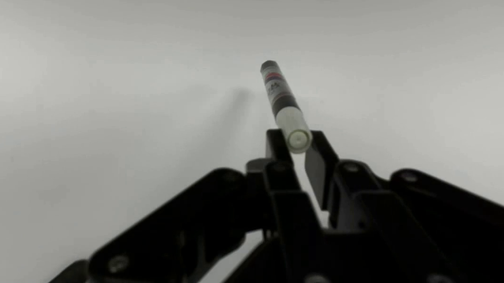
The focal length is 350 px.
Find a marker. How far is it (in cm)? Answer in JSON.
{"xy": [290, 121], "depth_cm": 17.2}
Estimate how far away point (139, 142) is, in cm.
32.2
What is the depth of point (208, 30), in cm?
34.5
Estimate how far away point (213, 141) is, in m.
0.33
